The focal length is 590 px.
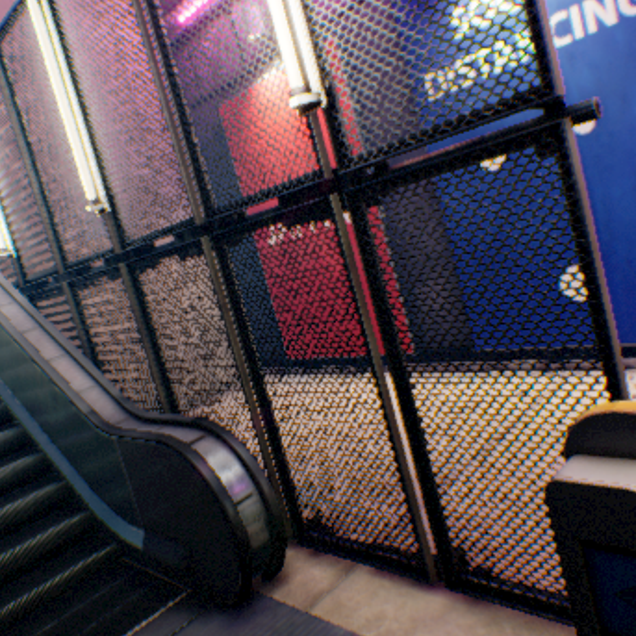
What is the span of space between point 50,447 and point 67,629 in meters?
1.84

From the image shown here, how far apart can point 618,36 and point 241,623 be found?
19.2ft

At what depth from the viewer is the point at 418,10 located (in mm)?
6768

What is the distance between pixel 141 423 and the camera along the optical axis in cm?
474

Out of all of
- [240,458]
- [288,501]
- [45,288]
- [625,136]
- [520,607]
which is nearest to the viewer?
[520,607]

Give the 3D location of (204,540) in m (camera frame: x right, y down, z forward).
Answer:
(-0.78, 1.49, 3.96)

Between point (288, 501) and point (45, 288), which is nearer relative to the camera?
point (288, 501)

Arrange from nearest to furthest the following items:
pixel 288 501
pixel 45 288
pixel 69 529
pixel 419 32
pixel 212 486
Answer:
pixel 212 486 < pixel 288 501 < pixel 69 529 < pixel 45 288 < pixel 419 32

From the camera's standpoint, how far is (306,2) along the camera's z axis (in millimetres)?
3045

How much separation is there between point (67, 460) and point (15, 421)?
112 centimetres

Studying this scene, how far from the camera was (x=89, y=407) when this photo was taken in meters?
4.84

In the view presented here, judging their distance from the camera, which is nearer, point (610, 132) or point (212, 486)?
point (212, 486)

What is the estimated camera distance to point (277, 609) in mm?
3837

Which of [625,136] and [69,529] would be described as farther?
[625,136]

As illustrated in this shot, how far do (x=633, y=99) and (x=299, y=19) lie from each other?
13.2ft

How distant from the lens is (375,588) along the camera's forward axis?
3816 millimetres

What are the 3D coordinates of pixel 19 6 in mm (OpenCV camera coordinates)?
(-2669, -2770, 5017)

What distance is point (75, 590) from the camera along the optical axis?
465 centimetres

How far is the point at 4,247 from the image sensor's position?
21.6 feet

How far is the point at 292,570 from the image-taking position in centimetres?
424

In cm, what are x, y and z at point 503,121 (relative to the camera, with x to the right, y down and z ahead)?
(196, -213, 652)

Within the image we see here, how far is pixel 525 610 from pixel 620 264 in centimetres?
411

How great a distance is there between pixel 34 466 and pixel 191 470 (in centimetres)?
263
